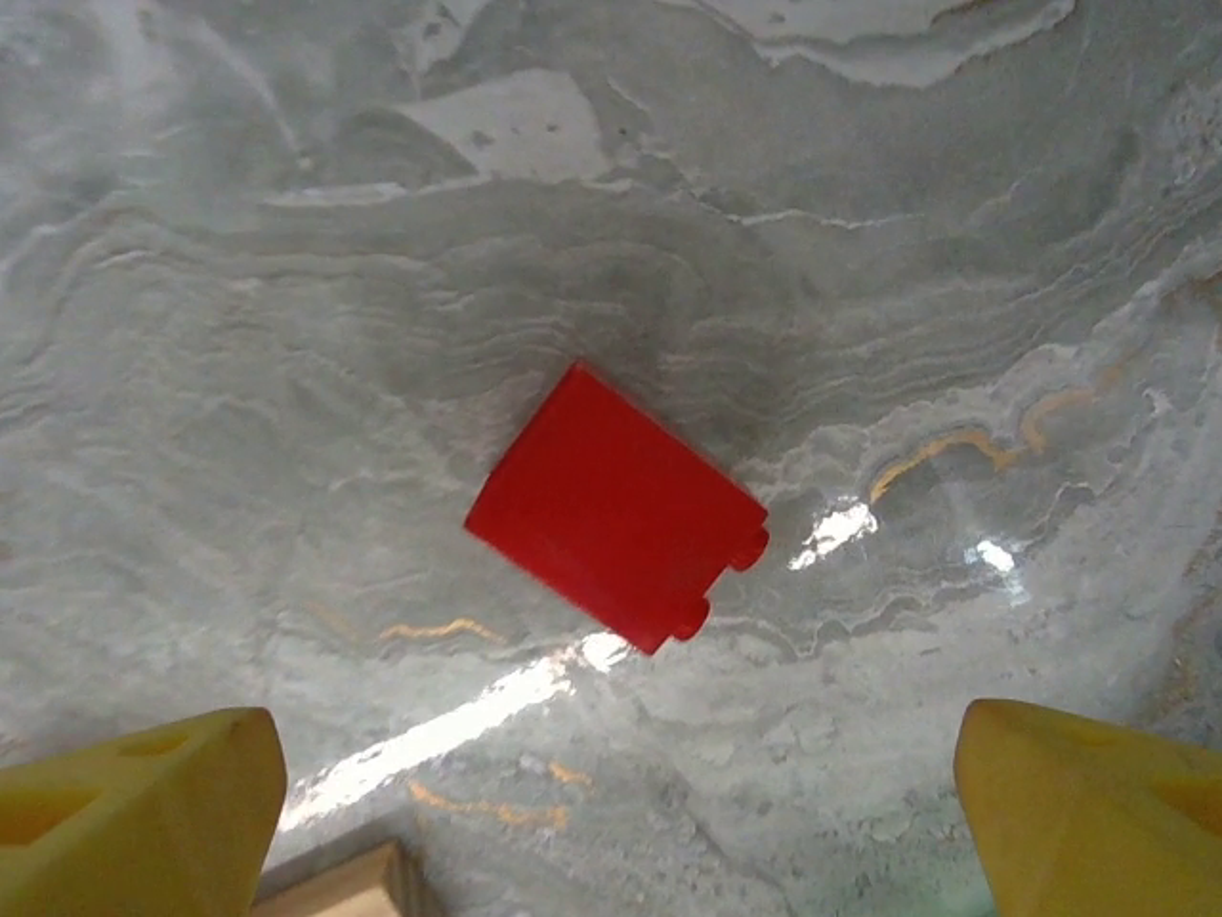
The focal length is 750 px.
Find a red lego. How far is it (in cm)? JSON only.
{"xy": [600, 505], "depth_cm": 12.3}
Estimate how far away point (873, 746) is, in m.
0.164
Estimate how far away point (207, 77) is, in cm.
13.2
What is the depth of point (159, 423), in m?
0.145
